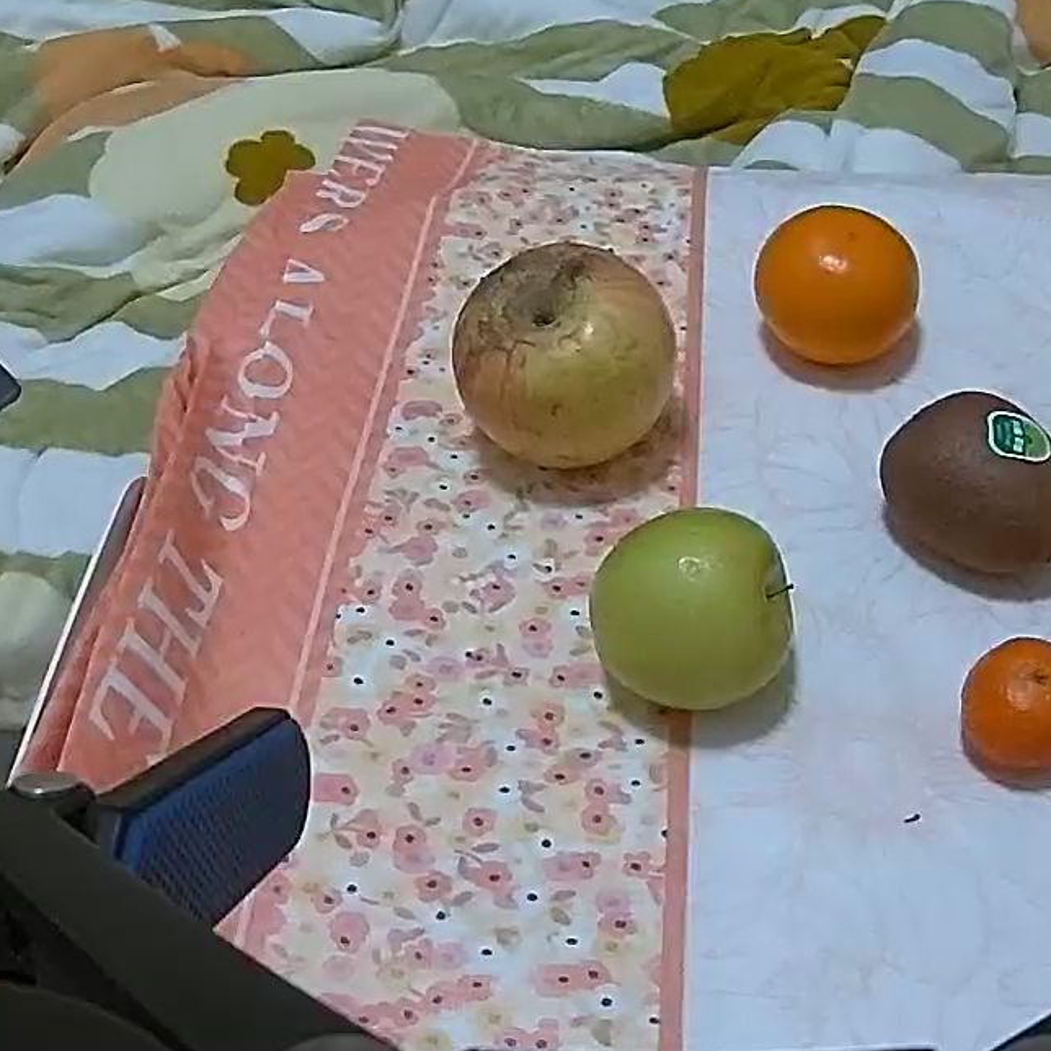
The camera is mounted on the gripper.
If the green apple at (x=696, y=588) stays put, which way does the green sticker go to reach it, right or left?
Left
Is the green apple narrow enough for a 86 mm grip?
Yes
